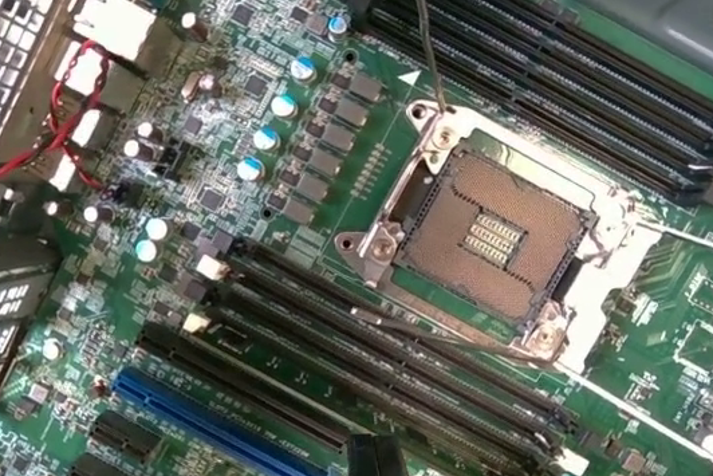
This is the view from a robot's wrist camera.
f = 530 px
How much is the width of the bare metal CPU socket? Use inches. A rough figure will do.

2 inches.

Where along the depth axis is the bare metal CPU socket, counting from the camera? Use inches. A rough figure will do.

8 inches.

